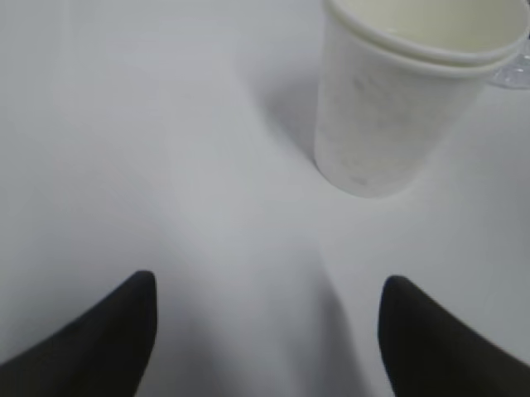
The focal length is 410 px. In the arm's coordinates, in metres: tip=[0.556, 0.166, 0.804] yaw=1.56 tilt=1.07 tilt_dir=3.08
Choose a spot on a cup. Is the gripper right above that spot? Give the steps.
Cup: pixel (387, 39)
Spot straight below the gripper: (262, 332)
Error right in the image ≈ 0.030 m
Error up in the image ≈ 0.062 m
Image right, in the arm's axes = (cos(yaw), sin(yaw)) = (cos(1.56), sin(1.56)) = (0.011, 1.000)
Image up, in the arm's axes = (-sin(yaw), cos(yaw)) = (-1.000, 0.011)
Move = error right * image right + error up * image up = 0.030 * (0.011, 1.000) + 0.062 * (-1.000, 0.011) = (-0.062, 0.031) m
Target = tip + move = (0.556, 0.166) + (-0.062, 0.031) = (0.494, 0.197) m
Distance to move = sqrt((-0.062)^2 + 0.031^2) = 0.069 m
Lined up (within 0.02 m)? 0.069 >= 0.02, so no
